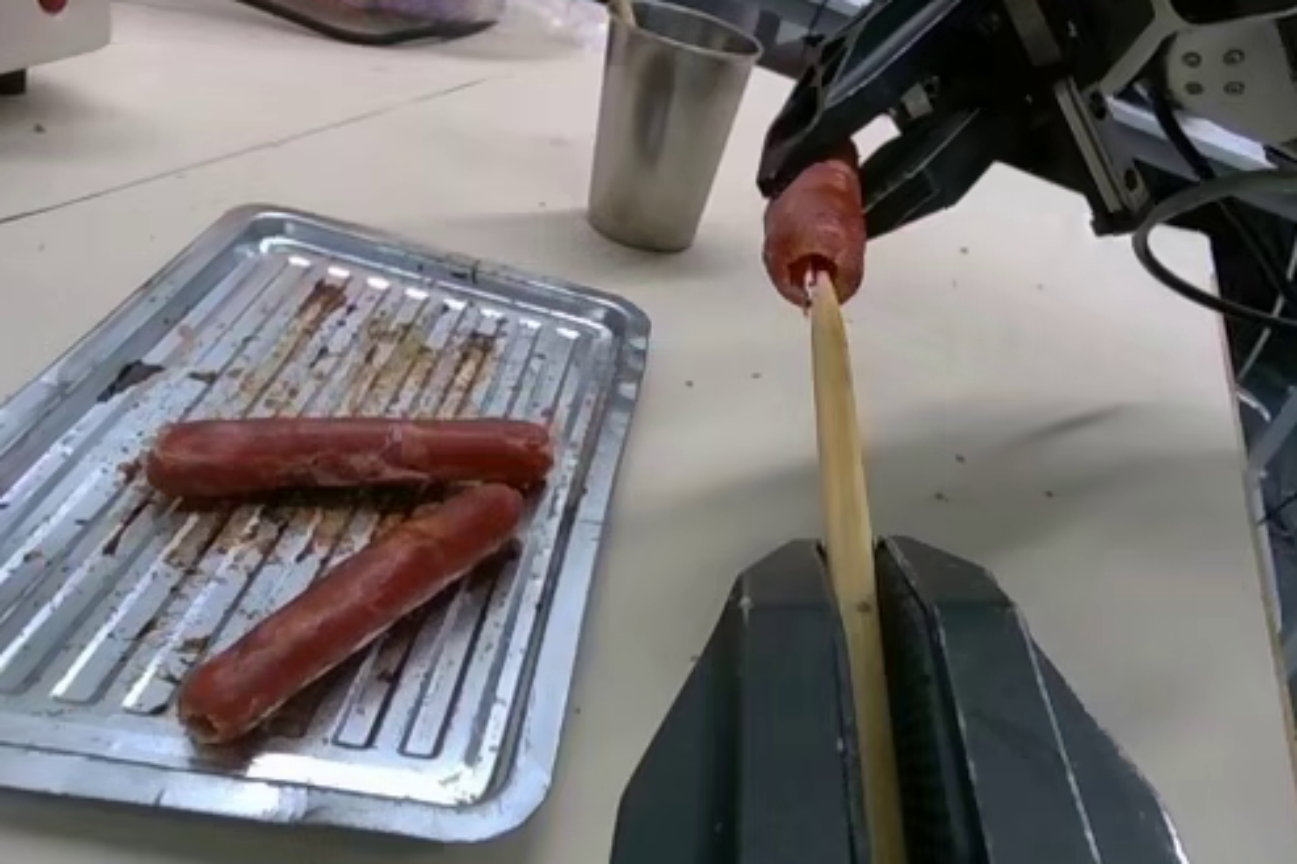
### Where in 3D space is the cup, relative to the camera? Use the camera axes x right, y down, z forward and give the answer in cm.
(-3.4, -17.0, 39.5)

### Compute the position of the sausage relative to the camera in cm. Axis convention: x right, y down, z forward.
(-7.0, 0.8, 22.1)

